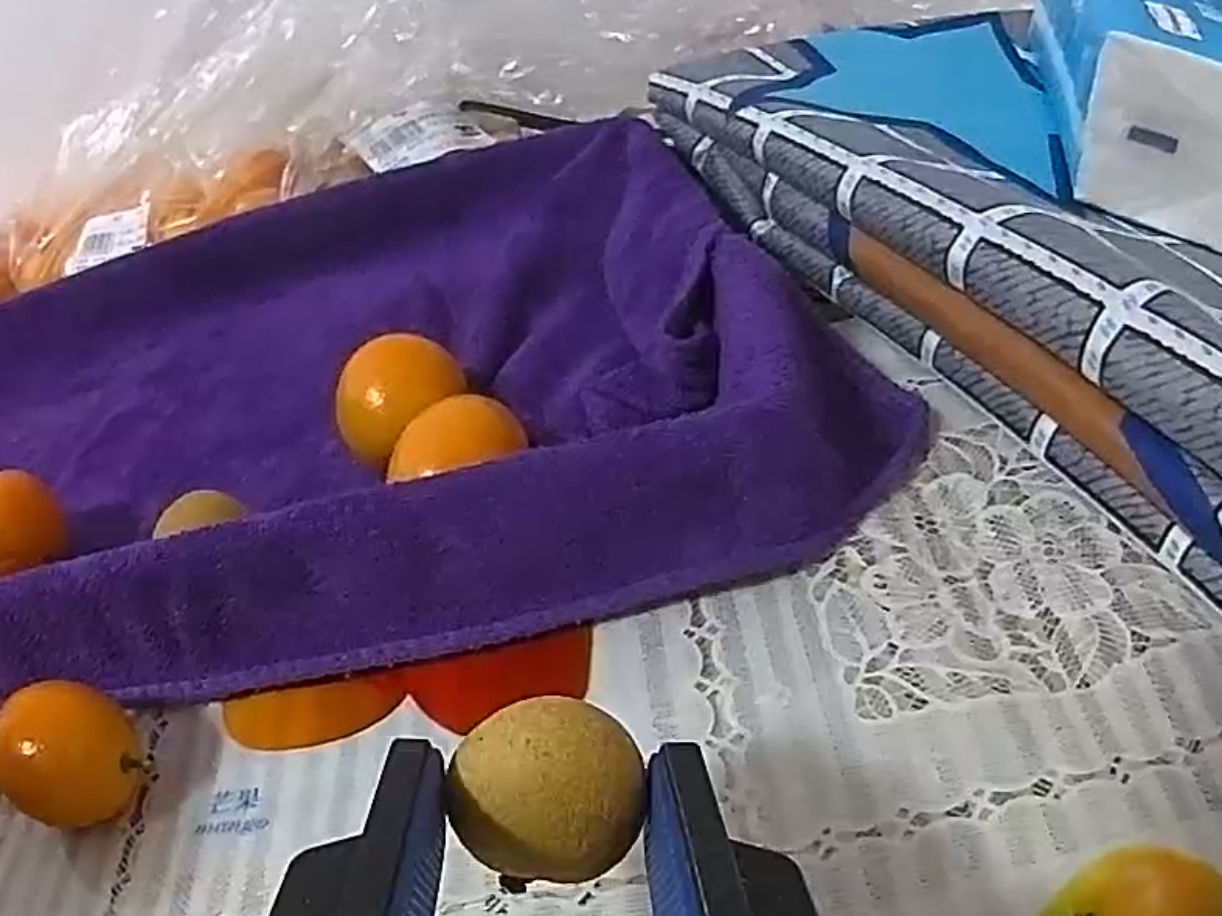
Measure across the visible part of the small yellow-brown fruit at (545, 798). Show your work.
Physical span: about 2.3 cm
Endpoints: (540, 698), (550, 882)
Span in the image = sqrt((550 - 540)^2 + (882 - 698)^2) = 184 px
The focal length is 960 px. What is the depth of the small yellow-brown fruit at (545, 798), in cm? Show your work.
Depth = focal length * physical span / span in the image = 960 * 2.3 / 184 = 12.0 cm
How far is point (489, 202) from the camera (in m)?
0.339
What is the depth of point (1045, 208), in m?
0.199
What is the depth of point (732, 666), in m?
0.180
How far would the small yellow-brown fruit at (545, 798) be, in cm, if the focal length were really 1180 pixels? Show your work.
Depth = focal length * physical span / span in the image = 1180 * 2.3 / 184 = 14.8 cm
